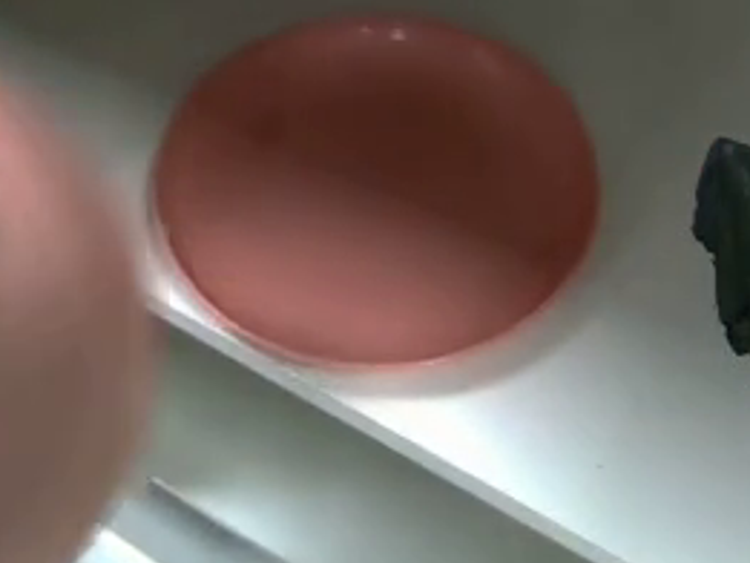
Tell me the width of the red plate in the real world. Answer in meters. Format: JSON
=> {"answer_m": 0.164}
What's the depth to the red plate, in meters? Format: JSON
=> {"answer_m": 0.360}
